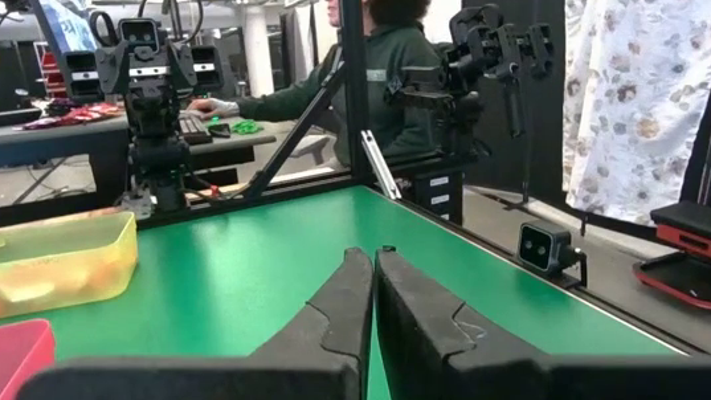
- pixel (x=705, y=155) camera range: 1.87 metres
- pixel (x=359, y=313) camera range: 0.07 metres
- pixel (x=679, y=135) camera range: 1.89 metres
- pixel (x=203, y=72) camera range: 0.56 metres
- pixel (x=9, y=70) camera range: 3.25 metres
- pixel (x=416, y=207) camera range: 0.70 metres
